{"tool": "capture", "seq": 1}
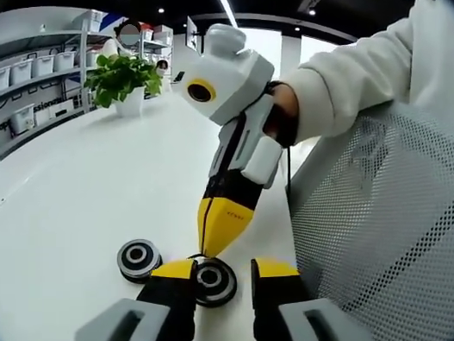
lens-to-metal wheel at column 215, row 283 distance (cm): 12.1
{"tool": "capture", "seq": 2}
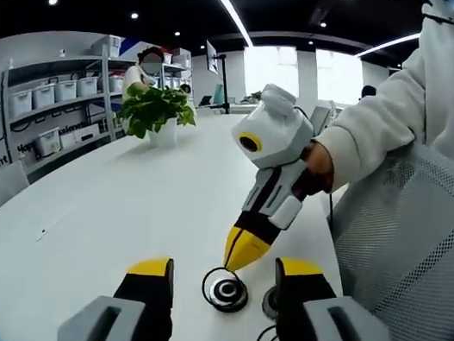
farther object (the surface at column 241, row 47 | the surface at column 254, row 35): surface at column 241, row 47
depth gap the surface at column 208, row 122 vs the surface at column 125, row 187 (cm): 93.9
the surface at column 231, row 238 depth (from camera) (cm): 19.0
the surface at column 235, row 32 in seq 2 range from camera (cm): 398.4
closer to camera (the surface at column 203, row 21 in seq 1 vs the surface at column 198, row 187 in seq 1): surface at column 198, row 187 in seq 1
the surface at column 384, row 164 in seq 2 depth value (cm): 21.0
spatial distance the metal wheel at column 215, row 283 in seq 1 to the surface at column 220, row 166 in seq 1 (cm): 9.9
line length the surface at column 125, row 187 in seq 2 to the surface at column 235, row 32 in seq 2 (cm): 526.4
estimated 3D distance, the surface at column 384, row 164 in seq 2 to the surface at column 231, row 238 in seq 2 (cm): 26.0
